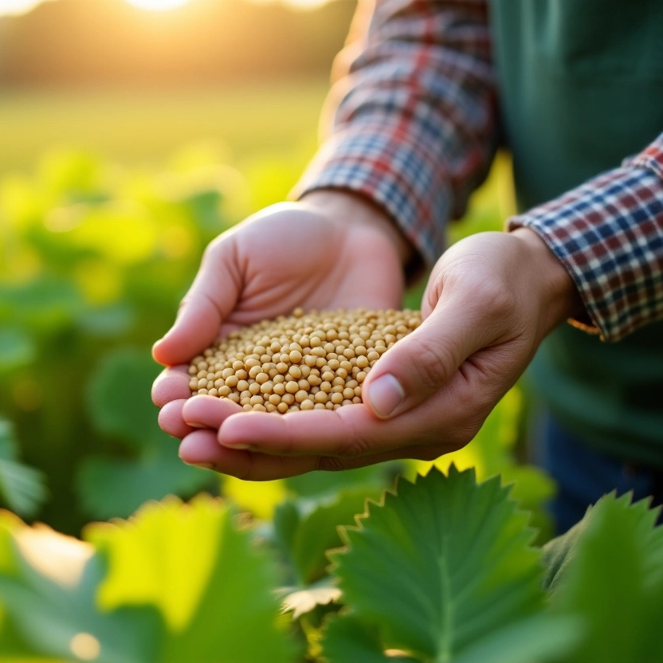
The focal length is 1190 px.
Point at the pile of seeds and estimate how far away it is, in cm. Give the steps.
Position in the image: (299, 358)
Edge pixels: (190, 384), (419, 323)
Size in the image = sqrt((419 - 190)^2 + (384 - 323)^2) = 237 px
True size ≈ 10.1 cm
Depth = focal length * true size / size in the image = 1190 * 10.1 / 237 = 50.7 cm
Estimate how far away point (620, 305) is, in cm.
49.1
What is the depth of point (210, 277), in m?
0.528
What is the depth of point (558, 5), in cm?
54.3
